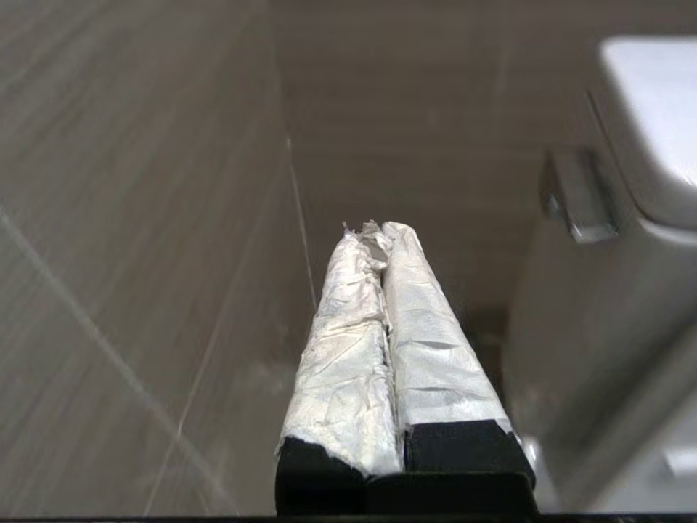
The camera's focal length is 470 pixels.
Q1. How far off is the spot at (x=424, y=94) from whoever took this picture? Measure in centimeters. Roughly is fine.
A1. It's about 55 cm away.

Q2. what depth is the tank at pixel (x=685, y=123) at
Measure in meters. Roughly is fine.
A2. I'd say 0.28 m.

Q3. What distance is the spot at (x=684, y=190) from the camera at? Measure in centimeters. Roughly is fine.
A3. The spot at (x=684, y=190) sits about 26 cm away.

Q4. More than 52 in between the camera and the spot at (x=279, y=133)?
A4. no

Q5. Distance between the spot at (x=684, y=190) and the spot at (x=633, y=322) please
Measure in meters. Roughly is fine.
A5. My estimate is 0.09 m.

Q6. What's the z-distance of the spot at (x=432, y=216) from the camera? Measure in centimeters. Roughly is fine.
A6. 68 cm or so.

